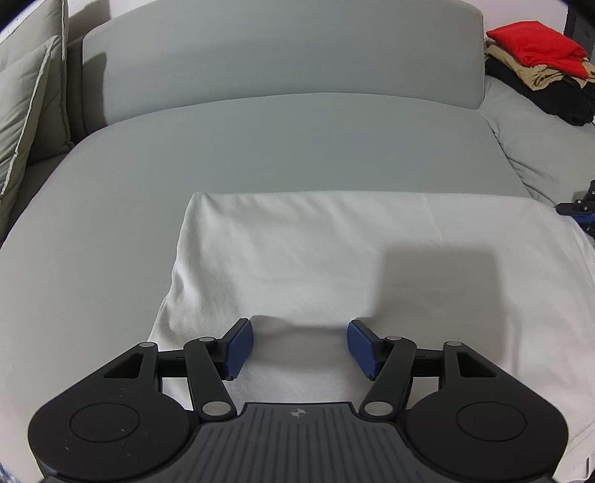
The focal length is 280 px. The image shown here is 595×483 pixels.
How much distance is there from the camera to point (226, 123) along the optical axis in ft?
1.099

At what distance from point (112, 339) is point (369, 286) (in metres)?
0.185

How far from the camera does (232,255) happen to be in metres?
0.190

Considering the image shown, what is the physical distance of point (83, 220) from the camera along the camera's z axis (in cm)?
24.0

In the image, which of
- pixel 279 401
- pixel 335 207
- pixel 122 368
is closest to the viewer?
pixel 122 368

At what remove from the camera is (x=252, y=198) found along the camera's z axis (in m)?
0.237

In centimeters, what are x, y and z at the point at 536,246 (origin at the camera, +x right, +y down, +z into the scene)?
(22.8, -1.6, 19.3)

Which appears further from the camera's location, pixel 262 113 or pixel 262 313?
pixel 262 113

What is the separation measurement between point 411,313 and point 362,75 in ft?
1.391

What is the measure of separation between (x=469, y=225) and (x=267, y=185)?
0.628 feet

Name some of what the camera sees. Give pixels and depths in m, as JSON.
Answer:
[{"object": "grey sofa", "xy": [298, 148], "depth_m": 0.288}, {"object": "white garment", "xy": [353, 260], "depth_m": 0.192}]

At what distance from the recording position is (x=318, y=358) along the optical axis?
0.475 ft

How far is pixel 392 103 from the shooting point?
36.7 cm

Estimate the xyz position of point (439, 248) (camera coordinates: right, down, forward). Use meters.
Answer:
(0.110, -0.012, 0.198)

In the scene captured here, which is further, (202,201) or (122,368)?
(202,201)

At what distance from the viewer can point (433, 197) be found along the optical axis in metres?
0.238

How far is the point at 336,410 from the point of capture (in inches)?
2.39

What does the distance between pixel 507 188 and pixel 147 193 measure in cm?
41.1
